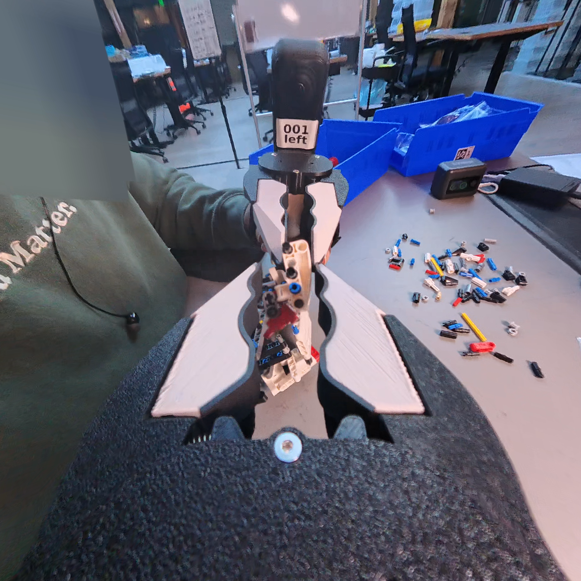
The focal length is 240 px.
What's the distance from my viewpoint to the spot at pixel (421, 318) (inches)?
Roughly 12.2 inches.
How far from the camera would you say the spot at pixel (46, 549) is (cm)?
Roughly 4.2 centimeters.
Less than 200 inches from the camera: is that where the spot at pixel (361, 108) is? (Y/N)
Y.
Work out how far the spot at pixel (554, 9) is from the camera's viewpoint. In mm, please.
Roughly 3648 millimeters.
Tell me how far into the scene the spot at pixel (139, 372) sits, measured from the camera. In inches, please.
Roughly 2.8 inches.
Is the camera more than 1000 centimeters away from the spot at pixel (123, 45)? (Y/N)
N.
